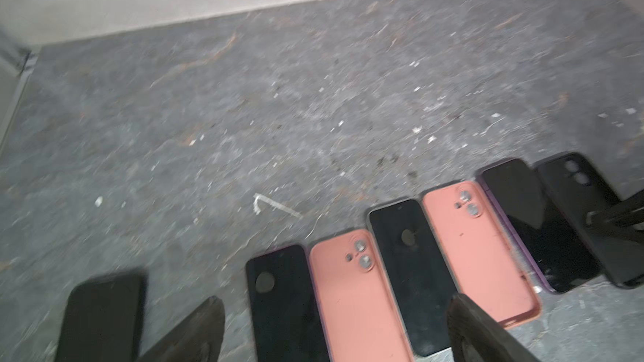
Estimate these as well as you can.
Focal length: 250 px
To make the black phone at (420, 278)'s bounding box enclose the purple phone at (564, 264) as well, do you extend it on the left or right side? Right.
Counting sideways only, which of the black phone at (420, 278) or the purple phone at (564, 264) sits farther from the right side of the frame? The black phone.
